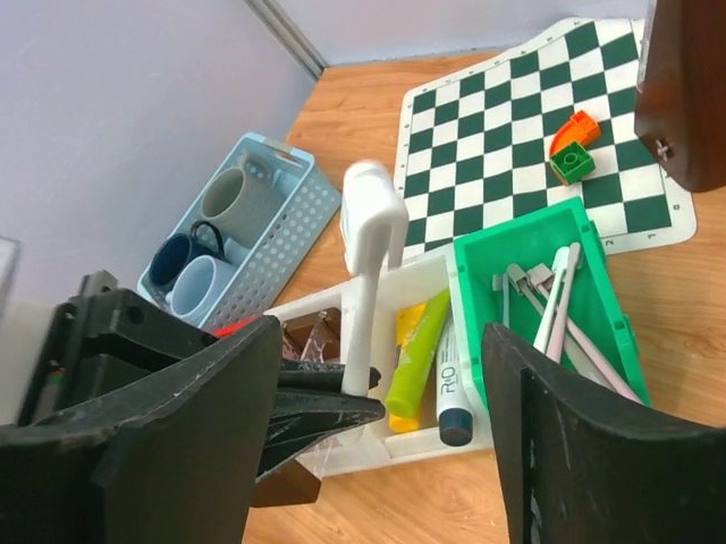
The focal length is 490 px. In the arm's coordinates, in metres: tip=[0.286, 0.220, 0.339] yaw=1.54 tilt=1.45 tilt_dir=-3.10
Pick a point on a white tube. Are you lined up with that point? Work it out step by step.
White tube: at (450, 380)
Where the gripper would land, going straight down: (597, 476)
Gap right in the picture ≈ -0.093 m
Gap up in the picture ≈ 0.076 m
Picture right, in the arm's axes = (cos(yaw), sin(yaw)) = (cos(1.54), sin(1.54)) = (0.031, 1.000)
Picture up, in the arm's axes = (-sin(yaw), cos(yaw)) = (-1.000, 0.031)
Move = gap right × picture right + gap up × picture up = -0.093 × (0.031, 1.000) + 0.076 × (-1.000, 0.031) = (-0.079, -0.091) m
Target = tip + move = (0.286, 0.220) + (-0.079, -0.091) = (0.207, 0.129) m
Distance to move = √((-0.079)² + (-0.091)²) = 0.121 m
Lined up (within 0.02 m)? 0.121 ≥ 0.02, so no
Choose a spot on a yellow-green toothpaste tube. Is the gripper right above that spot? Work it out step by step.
Yellow-green toothpaste tube: at (419, 357)
Where the gripper would land, going straight down: (597, 476)
Gap right in the picture ≈ -0.124 m
Gap up in the picture ≈ 0.103 m
Picture right, in the arm's axes = (cos(yaw), sin(yaw)) = (cos(1.54), sin(1.54)) = (0.031, 1.000)
Picture up, in the arm's axes = (-sin(yaw), cos(yaw)) = (-1.000, 0.031)
Move = gap right × picture right + gap up × picture up = -0.124 × (0.031, 1.000) + 0.103 × (-1.000, 0.031) = (-0.107, -0.121) m
Target = tip + move = (0.286, 0.220) + (-0.107, -0.121) = (0.179, 0.099) m
Distance to move = √((-0.107)² + (-0.121)²) = 0.162 m
Lined up (within 0.02 m)? 0.162 ≥ 0.02, so no
